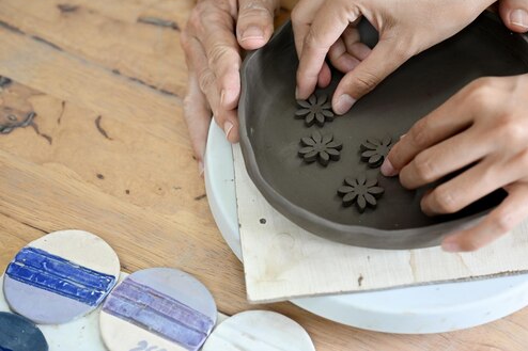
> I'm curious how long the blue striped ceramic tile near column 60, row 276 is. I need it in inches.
2.5 in
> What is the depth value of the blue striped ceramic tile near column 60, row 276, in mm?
680 mm
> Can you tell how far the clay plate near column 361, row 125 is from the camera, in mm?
738 mm
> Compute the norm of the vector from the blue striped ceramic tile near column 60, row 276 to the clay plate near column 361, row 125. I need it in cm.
22.1 cm
